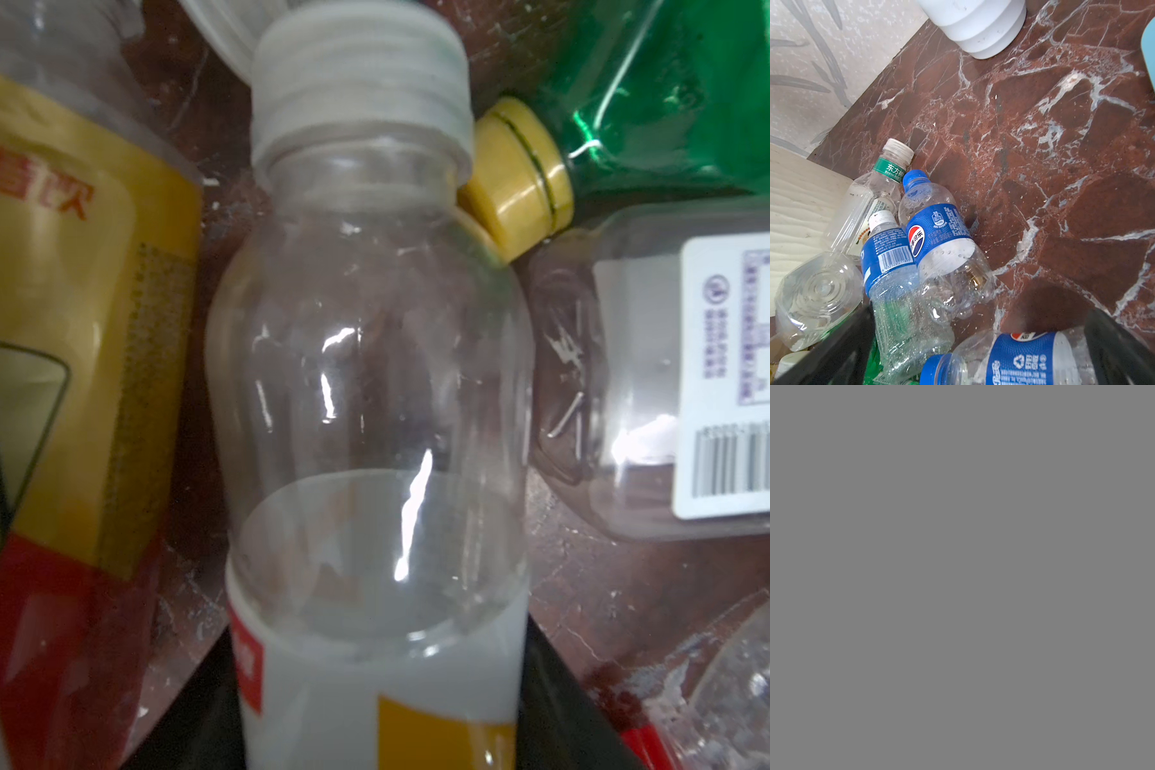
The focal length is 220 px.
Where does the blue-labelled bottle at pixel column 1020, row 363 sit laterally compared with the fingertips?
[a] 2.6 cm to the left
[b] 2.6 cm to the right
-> b
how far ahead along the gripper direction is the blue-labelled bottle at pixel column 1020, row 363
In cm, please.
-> 0.9 cm
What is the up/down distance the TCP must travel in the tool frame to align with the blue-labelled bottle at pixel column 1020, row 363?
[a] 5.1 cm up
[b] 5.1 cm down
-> b
